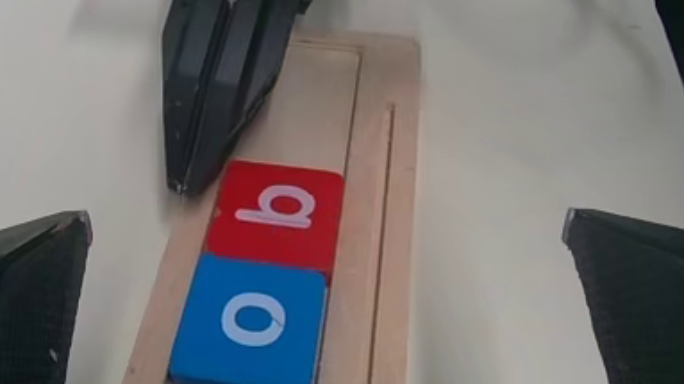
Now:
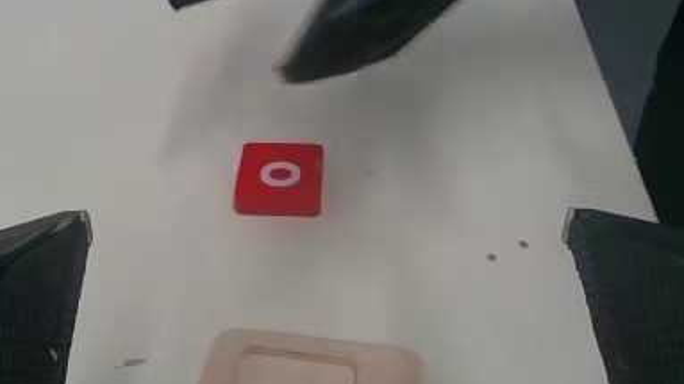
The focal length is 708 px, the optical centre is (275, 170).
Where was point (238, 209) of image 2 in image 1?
out of view
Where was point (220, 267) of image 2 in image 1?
hidden
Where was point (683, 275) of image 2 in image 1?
on the gripper
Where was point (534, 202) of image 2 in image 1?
out of view
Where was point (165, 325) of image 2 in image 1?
hidden
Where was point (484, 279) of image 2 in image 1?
[532, 55]
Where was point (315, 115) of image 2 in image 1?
out of view
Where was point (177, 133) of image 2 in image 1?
out of view
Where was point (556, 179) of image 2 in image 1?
out of view
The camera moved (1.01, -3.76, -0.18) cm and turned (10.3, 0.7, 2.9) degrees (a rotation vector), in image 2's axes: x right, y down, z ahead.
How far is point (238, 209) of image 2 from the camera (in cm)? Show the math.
In image 1: out of view, so can't triangulate
Estimated depth: about 27.2 cm
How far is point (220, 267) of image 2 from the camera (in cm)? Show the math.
In image 1: hidden, so can't triangulate
Estimated depth: about 25.2 cm
